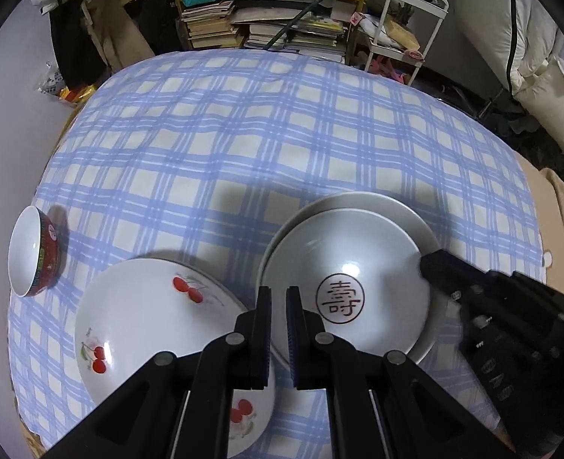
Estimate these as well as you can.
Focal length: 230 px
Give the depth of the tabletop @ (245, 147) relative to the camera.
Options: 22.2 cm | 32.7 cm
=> 22.2 cm
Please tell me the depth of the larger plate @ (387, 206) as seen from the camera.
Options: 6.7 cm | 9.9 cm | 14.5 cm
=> 14.5 cm
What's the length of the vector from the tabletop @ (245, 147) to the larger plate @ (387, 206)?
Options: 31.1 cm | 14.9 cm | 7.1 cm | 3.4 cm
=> 14.9 cm
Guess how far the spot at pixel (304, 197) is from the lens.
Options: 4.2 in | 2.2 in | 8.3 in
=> 8.3 in
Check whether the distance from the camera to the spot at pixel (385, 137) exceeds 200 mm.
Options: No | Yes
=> Yes
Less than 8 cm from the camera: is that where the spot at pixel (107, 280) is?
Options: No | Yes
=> No
